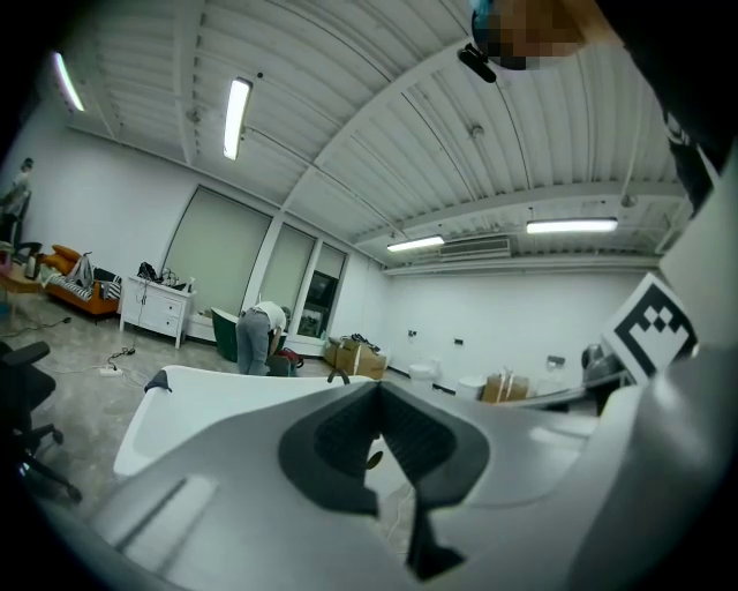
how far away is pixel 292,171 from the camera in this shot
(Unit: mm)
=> Estimated at 2043 mm.
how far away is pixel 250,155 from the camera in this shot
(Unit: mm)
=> Estimated at 1720 mm.
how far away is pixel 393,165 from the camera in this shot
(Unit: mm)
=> Estimated at 1747 mm.
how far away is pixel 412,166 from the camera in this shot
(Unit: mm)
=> Estimated at 1703 mm.
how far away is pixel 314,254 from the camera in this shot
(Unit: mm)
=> Estimated at 3387 mm.
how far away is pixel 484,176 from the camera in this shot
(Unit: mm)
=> Estimated at 1492 mm.
